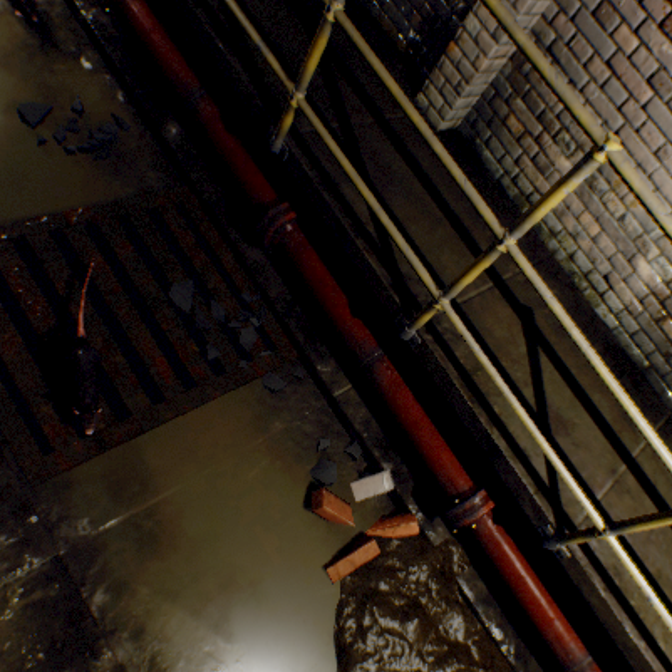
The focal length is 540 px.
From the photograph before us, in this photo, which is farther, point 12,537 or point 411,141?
point 411,141

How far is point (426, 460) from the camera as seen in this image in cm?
301

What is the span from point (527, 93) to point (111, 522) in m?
3.34

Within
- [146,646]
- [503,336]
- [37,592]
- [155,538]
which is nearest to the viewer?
[37,592]

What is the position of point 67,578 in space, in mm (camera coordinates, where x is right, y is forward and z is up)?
(-1164, 2351, -1068)

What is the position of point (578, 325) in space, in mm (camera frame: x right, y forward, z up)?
(1522, 3276, 54)

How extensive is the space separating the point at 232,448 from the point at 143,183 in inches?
73.9

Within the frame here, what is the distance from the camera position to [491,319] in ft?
9.74

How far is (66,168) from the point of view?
3.48 m

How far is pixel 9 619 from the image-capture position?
7.20ft

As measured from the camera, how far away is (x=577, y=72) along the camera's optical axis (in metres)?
3.02

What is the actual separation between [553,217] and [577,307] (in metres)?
0.60

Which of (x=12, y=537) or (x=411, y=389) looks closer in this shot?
(x=12, y=537)

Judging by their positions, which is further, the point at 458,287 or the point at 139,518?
the point at 139,518

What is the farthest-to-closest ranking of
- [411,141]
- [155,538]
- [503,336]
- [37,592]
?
[411,141] > [503,336] > [155,538] > [37,592]

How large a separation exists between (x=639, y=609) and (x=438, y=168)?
269 cm

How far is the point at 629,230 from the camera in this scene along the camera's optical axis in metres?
3.09

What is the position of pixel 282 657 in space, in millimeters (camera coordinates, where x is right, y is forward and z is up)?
(-266, 2634, -1628)

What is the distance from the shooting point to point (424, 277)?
250 cm

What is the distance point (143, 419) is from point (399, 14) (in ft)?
10.3

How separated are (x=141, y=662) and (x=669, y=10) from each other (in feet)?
13.0

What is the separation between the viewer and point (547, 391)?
9.45 feet

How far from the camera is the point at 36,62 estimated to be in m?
3.78
